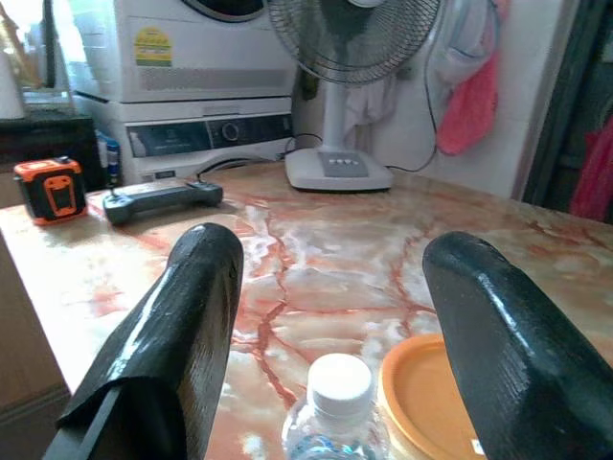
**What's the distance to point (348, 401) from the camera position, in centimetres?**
It's 17.3cm away.

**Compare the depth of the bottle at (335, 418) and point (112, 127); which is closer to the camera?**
Should be the bottle at (335, 418).

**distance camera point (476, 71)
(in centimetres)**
Close to 95.4cm.

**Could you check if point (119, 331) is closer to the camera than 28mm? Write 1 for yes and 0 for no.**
0

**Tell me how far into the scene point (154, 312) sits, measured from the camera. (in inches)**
It's 2.5in away.

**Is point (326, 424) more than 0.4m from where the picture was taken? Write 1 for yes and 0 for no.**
0

